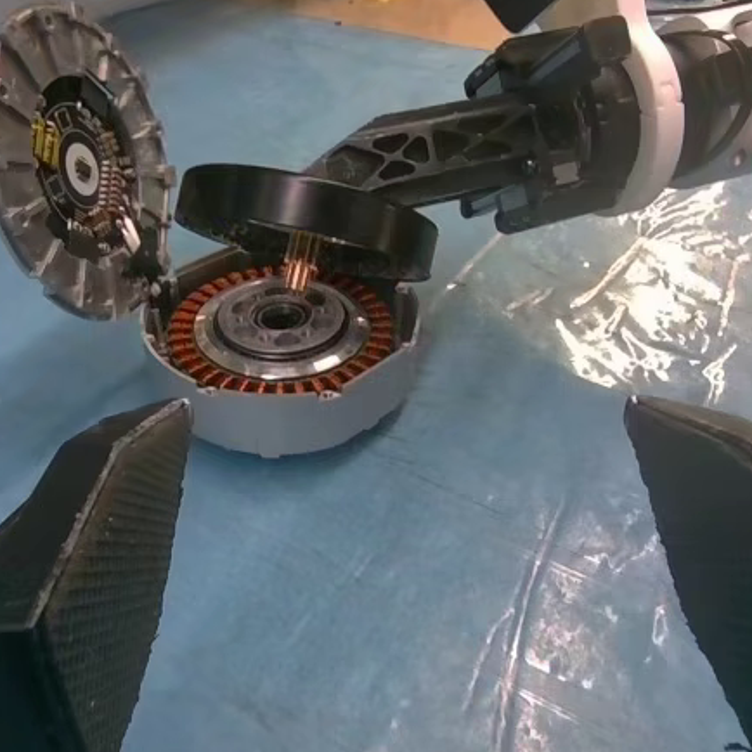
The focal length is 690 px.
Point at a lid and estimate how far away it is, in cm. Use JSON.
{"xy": [78, 177], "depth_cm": 20.3}
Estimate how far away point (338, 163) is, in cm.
20.2
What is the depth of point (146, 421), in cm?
8.9
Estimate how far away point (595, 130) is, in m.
0.211
